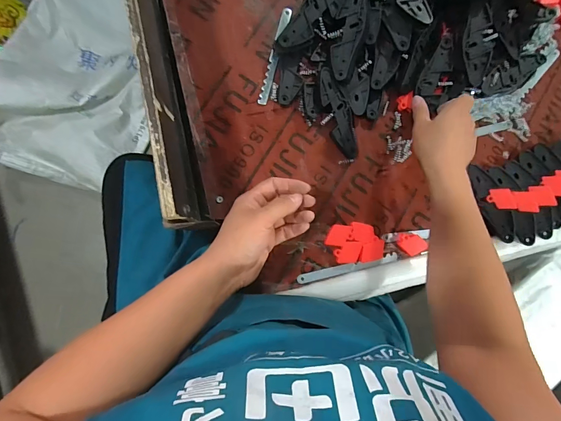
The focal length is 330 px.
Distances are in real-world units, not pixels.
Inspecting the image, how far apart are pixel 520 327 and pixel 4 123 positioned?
1.32 m

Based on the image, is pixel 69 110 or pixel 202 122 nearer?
pixel 202 122

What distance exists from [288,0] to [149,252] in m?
0.42

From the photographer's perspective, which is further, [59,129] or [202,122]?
[59,129]

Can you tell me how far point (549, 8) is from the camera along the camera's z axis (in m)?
0.50

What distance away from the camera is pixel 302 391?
212 millimetres

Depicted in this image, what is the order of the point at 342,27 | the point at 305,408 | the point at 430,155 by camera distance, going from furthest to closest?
the point at 342,27
the point at 430,155
the point at 305,408

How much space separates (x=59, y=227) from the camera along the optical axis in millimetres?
1192

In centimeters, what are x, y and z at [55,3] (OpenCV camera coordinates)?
(-68.4, -63.3, 106.5)

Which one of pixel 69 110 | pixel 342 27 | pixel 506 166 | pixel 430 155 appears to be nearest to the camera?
pixel 430 155

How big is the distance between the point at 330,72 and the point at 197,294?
0.34 metres

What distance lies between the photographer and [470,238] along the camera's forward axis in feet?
1.16

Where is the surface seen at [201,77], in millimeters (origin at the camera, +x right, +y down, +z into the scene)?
(-109, -186, 471)

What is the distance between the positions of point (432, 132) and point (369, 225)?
0.486 feet

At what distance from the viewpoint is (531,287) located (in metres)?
0.76

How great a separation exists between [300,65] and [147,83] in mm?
244

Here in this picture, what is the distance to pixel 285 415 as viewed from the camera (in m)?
0.20

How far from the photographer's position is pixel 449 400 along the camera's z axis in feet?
0.72

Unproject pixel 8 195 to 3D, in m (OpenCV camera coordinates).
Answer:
(-0.856, -0.047, 1.110)

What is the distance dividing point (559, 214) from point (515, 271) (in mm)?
346

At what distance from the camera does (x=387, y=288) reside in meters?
0.47

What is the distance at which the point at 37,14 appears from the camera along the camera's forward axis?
3.551ft

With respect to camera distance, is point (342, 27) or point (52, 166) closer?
point (342, 27)
